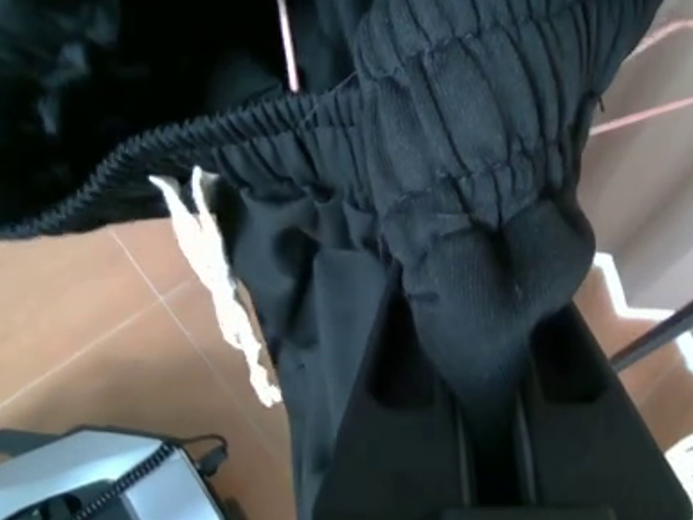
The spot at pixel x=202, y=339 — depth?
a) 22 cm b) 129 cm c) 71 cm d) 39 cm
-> b
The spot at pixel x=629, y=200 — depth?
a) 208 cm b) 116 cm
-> b
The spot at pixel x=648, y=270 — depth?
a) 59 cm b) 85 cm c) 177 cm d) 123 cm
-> d
